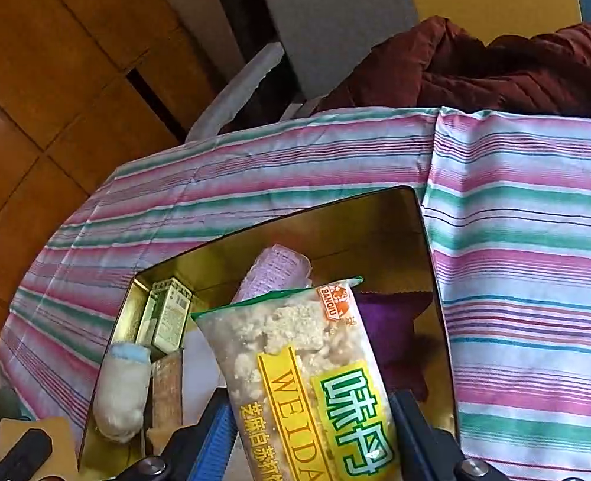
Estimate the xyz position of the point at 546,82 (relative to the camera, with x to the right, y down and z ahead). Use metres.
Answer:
(0.299, -0.210, 0.339)

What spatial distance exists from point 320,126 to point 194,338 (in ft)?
0.99

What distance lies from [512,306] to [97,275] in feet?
1.81

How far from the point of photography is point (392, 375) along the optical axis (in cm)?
19.2

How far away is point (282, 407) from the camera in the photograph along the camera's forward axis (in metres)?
0.09

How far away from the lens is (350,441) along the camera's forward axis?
88 millimetres

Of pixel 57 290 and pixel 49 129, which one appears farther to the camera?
pixel 49 129

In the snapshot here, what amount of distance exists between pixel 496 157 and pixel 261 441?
305 millimetres

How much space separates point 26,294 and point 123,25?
0.93 m

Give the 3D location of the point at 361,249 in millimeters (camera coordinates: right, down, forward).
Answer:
(52, 7, 283)

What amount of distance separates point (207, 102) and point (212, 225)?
43.23 inches

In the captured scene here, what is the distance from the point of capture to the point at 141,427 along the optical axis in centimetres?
24.8

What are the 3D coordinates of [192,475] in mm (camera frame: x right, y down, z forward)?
(-24, 51, 66)

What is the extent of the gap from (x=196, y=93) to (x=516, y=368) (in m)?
1.39

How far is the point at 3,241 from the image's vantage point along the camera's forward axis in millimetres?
730

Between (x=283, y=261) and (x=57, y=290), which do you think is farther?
(x=57, y=290)

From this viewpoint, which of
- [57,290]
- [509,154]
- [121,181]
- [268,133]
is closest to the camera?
[509,154]

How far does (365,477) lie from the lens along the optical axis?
0.08 m

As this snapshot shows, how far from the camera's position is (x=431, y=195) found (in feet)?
0.96

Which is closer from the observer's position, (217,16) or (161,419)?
(161,419)

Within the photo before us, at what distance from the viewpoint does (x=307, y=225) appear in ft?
0.91

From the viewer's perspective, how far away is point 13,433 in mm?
156

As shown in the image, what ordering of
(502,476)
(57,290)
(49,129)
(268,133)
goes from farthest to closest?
(49,129), (57,290), (268,133), (502,476)
